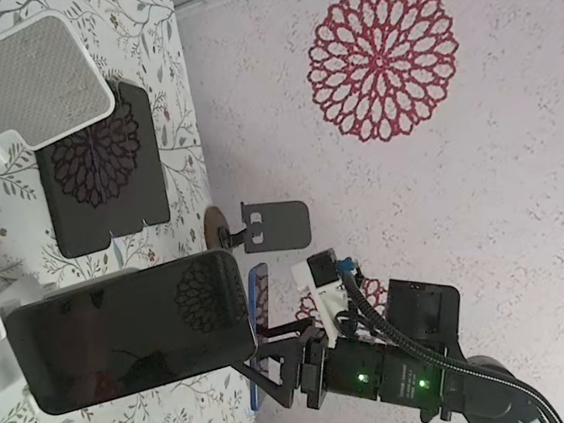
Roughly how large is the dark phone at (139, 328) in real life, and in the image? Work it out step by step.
True span ~ 14.5 cm
Edge pixels: (19, 363), (246, 299)
Apparent span = sqrt((246 - 19)**2 + (363 - 299)**2) = 236 px
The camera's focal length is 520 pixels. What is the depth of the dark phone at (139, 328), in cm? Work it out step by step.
Distance from the camera = focal length * true span / apparent span = 520 * 14.5 / 236 = 31.9 cm
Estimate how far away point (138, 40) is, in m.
0.63
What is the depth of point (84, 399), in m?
0.33
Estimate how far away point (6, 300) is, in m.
0.36
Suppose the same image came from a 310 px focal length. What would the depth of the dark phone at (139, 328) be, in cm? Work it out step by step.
Distance from the camera = focal length * true span / apparent span = 310 * 14.5 / 236 = 19.0 cm
